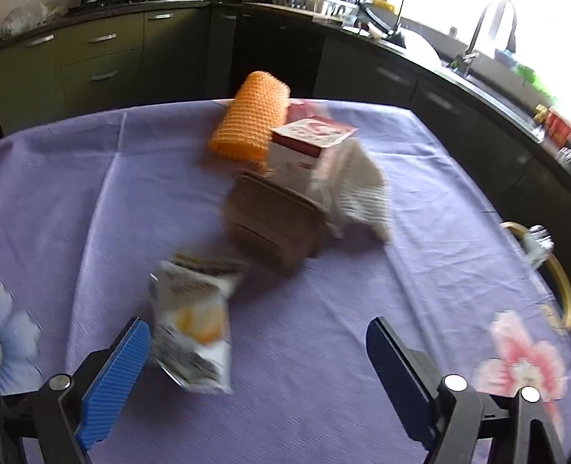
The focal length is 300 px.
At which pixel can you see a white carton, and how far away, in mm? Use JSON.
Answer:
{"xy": [311, 146], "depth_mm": 243}

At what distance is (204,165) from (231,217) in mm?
127

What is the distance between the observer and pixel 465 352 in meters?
0.20

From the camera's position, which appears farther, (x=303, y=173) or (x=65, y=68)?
(x=65, y=68)

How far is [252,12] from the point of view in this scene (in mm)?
1120

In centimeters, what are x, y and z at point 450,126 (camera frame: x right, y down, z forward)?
(48.8, -30.7, 74.2)

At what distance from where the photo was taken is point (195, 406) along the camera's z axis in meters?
0.14

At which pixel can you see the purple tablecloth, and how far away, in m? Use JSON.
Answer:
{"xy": [308, 435], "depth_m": 0.141}

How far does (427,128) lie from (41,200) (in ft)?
3.07

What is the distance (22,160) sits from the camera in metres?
0.22

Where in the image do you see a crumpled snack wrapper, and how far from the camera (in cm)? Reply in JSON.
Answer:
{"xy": [192, 325], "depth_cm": 14.1}

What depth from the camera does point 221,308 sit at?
153 millimetres

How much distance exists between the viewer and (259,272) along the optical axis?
0.21 m

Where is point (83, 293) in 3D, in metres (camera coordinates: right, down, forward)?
(-0.136, 0.041, 0.166)

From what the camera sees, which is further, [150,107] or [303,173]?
[150,107]

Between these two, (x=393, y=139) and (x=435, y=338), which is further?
(x=393, y=139)

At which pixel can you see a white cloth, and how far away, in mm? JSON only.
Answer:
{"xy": [357, 190], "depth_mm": 253}

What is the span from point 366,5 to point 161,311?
1687mm

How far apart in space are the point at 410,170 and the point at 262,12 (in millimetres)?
1178

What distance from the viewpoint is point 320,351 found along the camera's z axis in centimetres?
17.9

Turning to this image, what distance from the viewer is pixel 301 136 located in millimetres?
261

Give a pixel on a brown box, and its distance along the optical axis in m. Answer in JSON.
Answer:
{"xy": [269, 226], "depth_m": 0.170}

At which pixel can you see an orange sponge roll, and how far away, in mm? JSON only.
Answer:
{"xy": [252, 117], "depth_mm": 303}
